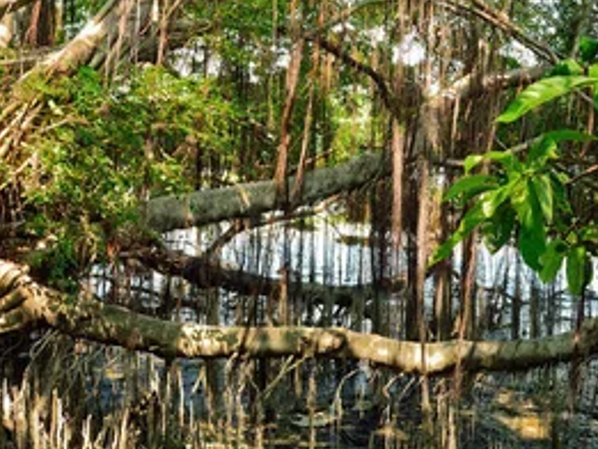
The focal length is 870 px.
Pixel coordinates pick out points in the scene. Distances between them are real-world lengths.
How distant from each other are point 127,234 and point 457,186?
10.4 feet

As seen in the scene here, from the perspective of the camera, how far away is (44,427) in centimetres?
444

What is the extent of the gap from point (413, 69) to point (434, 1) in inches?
26.3

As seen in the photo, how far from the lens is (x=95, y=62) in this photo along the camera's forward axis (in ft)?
14.4

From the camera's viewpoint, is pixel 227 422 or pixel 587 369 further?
pixel 587 369

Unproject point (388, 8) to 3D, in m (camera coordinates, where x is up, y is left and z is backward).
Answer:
(0.97, -0.40, -3.80)

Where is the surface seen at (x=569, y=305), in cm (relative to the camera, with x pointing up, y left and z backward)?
(-101, -341, -1112)

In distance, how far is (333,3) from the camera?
4053 millimetres

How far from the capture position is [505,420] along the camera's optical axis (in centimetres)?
633

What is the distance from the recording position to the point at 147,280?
641 cm

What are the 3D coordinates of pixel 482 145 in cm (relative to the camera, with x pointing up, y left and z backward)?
(36, -83, -391)

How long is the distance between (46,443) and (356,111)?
2.82 meters

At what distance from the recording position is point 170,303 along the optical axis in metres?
5.96

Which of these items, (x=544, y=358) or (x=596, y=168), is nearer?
(x=596, y=168)

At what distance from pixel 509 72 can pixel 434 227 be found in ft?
3.58

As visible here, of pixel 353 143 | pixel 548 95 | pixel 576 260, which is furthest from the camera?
pixel 353 143

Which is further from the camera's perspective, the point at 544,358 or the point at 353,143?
the point at 353,143

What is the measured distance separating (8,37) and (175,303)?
91.0 inches

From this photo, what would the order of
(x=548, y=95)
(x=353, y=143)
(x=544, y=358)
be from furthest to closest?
(x=353, y=143) > (x=544, y=358) > (x=548, y=95)

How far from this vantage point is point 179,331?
426 cm

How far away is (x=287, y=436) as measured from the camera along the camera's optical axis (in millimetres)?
5598

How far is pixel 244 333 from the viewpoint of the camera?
4.21 meters

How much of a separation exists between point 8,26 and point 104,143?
1111mm
